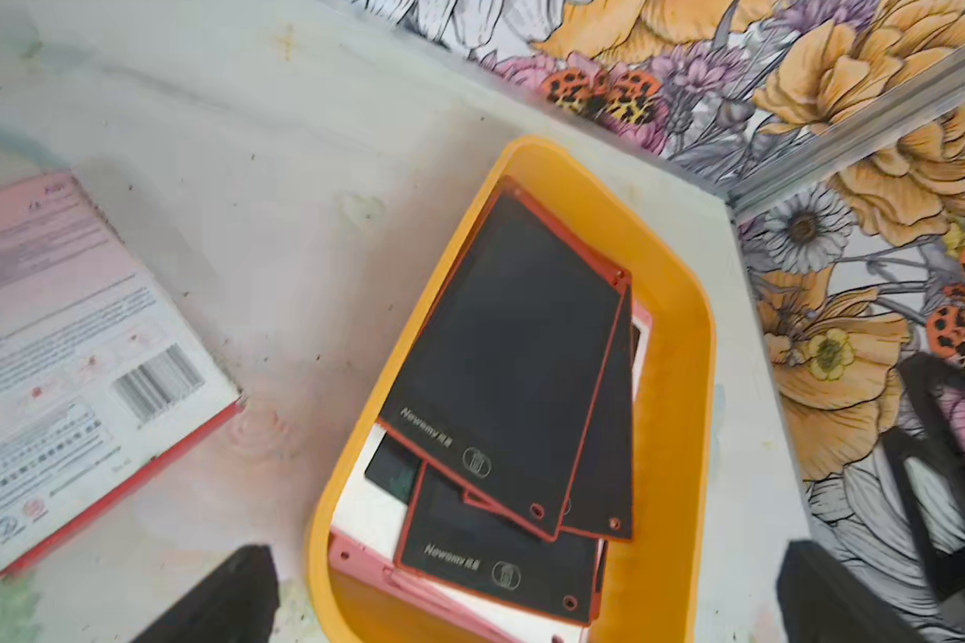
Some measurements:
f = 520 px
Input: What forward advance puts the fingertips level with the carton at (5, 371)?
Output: I'd say 11.0cm.
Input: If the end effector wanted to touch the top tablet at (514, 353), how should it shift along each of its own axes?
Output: It's 1.5cm to the left, 13.4cm down and 26.3cm forward.
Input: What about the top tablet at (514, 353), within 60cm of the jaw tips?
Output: Yes
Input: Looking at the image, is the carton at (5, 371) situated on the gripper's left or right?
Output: The answer is left.
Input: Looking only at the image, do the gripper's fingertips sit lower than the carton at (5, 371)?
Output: Yes.
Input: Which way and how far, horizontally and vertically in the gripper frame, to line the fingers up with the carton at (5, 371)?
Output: The in-plane displacement from the gripper axis to the carton at (5, 371) amounts to 21.3cm to the left and 3.8cm down.
